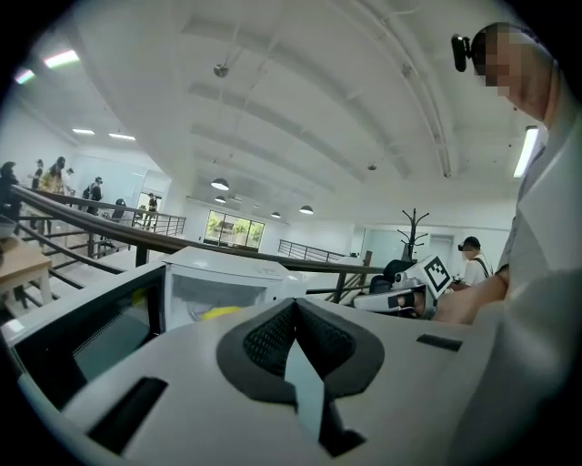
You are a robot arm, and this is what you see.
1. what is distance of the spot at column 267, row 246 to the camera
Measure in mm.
6315 mm
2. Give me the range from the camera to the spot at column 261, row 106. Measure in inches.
90.5 in
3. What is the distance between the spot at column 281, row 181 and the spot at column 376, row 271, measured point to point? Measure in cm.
509.5 cm
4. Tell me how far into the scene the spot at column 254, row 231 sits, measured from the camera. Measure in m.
6.408 m
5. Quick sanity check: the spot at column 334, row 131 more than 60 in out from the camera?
Yes
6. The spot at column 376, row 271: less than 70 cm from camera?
No
